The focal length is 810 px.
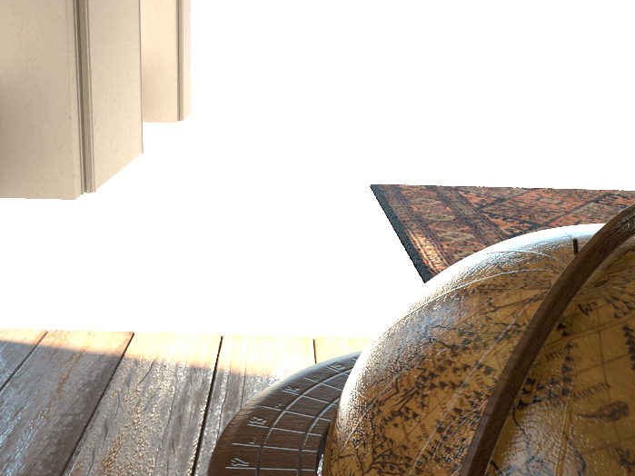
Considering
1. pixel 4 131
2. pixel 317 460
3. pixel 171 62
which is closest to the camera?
pixel 317 460

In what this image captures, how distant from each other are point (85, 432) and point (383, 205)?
5.34m

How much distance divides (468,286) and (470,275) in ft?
0.11

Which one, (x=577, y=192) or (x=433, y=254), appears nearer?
(x=433, y=254)

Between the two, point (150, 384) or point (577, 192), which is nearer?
point (150, 384)

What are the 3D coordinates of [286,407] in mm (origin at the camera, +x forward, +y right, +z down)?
(1499, -58, 318)

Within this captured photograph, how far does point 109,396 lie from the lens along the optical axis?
3.74 m

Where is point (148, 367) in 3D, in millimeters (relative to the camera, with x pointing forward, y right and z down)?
(4097, -872, 668)

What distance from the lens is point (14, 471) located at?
120 inches

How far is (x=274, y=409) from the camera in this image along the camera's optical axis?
1488 mm

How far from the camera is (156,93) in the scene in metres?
15.7

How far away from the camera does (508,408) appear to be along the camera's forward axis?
97 centimetres

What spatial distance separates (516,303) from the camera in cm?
109

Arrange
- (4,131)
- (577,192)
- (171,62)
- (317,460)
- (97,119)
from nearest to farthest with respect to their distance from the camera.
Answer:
(317,460) → (4,131) → (97,119) → (577,192) → (171,62)

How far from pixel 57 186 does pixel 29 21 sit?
5.35 feet

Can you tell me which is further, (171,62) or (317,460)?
(171,62)

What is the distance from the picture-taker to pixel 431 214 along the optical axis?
7967 mm

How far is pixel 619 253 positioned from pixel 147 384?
311cm

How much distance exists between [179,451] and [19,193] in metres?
5.67

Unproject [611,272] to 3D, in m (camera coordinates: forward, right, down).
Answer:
(1.08, 0.39, 0.05)

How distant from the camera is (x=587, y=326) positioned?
102 cm

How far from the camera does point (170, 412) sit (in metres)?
3.61

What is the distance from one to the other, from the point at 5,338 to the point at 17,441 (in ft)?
4.11
